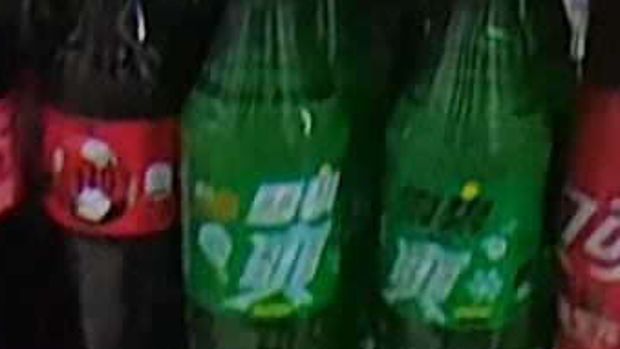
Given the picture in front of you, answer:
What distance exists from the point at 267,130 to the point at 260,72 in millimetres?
23

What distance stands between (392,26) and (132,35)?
0.10 m

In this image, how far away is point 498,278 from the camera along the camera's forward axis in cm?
50.8

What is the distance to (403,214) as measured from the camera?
510mm

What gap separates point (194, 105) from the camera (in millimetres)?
511

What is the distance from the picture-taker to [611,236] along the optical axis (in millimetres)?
507

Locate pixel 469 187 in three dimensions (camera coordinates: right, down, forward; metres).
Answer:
(0.056, 0.005, 0.494)

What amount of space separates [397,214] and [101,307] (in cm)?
13.3

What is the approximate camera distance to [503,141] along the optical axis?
1.667 ft

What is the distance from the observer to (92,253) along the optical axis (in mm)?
556

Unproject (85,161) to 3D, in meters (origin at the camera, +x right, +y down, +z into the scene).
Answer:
(-0.082, -0.005, 0.527)

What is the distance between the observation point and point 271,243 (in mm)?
511

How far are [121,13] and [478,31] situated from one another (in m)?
0.13

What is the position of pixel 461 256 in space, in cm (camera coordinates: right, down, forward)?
(5.5, 3.0, 50.6)

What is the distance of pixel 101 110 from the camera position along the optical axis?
0.54 metres

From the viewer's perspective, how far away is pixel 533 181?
513mm

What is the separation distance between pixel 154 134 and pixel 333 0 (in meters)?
0.09

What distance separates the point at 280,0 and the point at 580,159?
132mm
